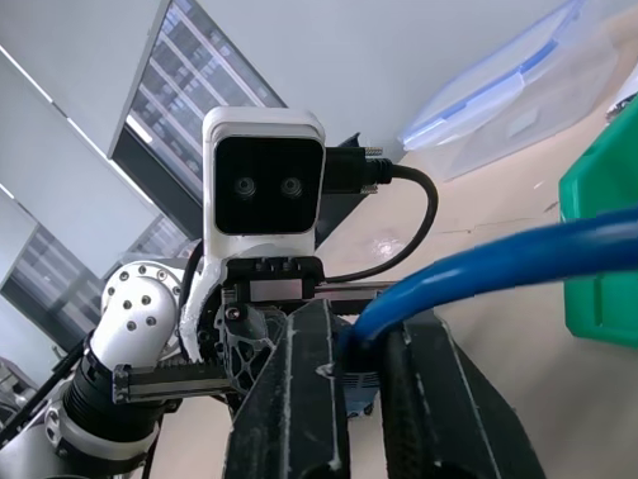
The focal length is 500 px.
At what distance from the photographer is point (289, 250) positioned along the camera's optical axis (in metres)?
0.198

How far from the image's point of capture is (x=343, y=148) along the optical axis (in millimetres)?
201

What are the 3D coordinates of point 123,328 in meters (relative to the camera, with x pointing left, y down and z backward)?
(0.104, 0.048, -0.261)

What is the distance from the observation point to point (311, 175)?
18.8 centimetres

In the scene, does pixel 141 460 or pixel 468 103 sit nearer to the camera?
pixel 141 460

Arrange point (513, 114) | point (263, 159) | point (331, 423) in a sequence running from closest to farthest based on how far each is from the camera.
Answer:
point (331, 423) < point (263, 159) < point (513, 114)

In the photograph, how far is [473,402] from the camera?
6.4 centimetres

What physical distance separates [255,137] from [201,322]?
0.262 ft

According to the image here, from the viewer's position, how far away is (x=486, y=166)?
0.508m

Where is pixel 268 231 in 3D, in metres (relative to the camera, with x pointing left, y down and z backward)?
(0.020, -0.003, -0.194)

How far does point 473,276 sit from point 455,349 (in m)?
0.017

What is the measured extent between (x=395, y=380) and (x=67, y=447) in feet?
0.875

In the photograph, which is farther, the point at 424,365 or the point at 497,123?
the point at 497,123

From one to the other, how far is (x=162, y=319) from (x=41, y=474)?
109 millimetres

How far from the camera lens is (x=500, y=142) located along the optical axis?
0.472 meters

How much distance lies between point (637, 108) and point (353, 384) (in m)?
0.208

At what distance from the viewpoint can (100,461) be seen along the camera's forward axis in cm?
27.1

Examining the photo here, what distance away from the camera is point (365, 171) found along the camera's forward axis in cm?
20.3

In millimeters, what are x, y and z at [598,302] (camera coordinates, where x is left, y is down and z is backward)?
(-106, 24, -190)

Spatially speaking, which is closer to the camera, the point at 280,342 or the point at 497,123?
the point at 280,342

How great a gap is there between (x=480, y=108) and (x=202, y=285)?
32.2cm

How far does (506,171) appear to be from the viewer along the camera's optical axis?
45.9 cm

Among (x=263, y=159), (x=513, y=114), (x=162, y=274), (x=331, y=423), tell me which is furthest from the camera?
(x=513, y=114)
